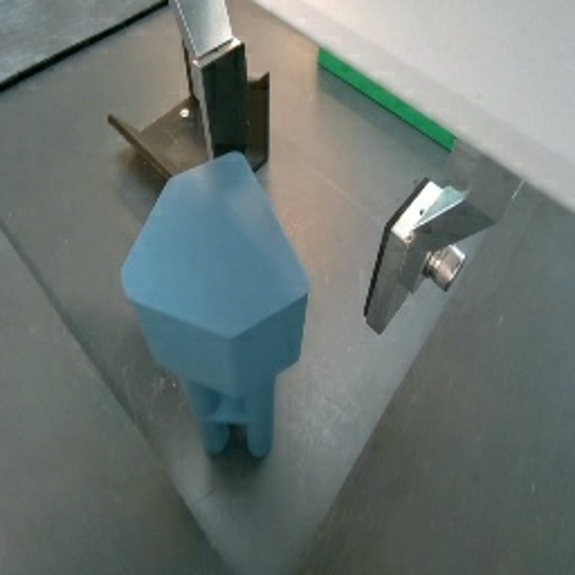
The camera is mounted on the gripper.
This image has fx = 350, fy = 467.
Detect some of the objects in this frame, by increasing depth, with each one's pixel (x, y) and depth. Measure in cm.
- blue plastic block: [212, 279], 12.4 cm
- black metal bracket: [223, 111], 14.8 cm
- green strip: [432, 129], 39.3 cm

